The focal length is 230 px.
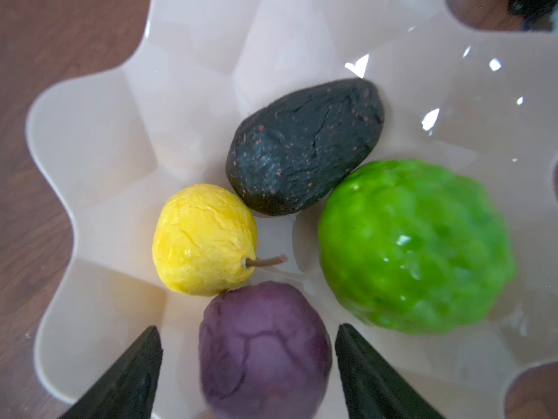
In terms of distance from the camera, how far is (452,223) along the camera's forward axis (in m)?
0.089

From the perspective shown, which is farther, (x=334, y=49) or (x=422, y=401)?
(x=334, y=49)

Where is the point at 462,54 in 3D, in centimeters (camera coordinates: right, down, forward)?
(8.9, -7.1, 12.7)

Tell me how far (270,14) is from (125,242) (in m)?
0.135

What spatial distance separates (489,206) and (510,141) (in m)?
0.054

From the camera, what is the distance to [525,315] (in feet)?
0.410

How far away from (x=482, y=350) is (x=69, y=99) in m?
0.222

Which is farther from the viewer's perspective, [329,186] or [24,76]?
[24,76]

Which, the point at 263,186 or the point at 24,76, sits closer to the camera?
the point at 263,186

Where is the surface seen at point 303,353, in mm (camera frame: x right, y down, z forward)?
(8, 48, 86)

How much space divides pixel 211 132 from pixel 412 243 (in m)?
0.118

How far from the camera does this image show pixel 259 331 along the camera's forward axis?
8.6 cm

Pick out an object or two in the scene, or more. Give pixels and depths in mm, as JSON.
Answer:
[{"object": "dark avocado", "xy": [304, 145], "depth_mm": 107}, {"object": "fruit bowl", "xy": [101, 152], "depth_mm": 105}, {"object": "green knobbly ball", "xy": [413, 246], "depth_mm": 90}, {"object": "yellow pear", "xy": [203, 239], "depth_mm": 95}]

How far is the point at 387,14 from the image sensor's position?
0.126 metres

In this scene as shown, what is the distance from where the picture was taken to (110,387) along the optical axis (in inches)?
2.36

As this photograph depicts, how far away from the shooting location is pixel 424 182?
0.099 m

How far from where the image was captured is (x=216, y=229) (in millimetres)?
98

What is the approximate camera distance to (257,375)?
3.20 inches
